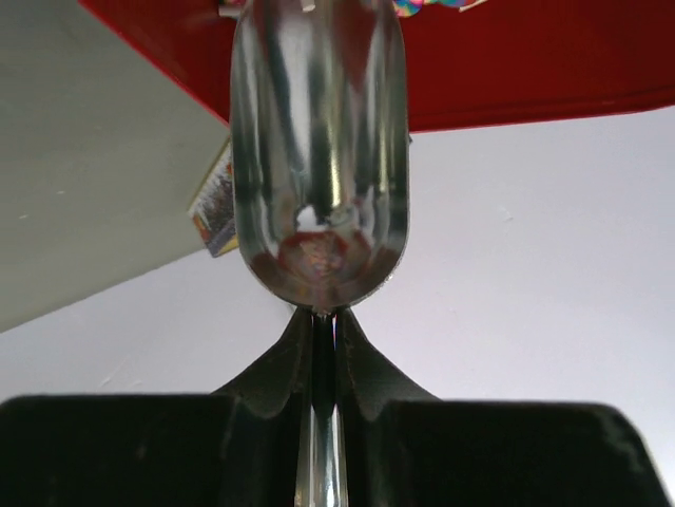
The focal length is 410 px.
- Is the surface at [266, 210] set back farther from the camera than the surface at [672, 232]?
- No.
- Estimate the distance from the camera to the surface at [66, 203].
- 26.3 centimeters.
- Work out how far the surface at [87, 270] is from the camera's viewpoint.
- 42.8 centimeters.
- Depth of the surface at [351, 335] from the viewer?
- 11.2 centimeters.
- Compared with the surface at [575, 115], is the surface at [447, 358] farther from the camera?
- Yes.
